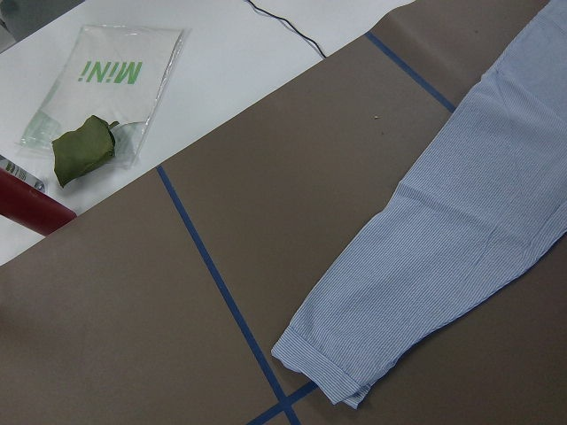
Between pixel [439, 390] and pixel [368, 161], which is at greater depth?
pixel [368, 161]
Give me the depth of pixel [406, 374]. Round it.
Roughly 46 cm.
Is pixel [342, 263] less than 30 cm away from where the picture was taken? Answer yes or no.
No.
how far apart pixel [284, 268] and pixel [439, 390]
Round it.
It's about 23 cm.
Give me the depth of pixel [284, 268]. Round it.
The camera is 54 cm from pixel [284, 268].
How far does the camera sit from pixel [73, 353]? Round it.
Roughly 55 cm from the viewpoint.
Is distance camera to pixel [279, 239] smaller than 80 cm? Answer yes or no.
Yes.
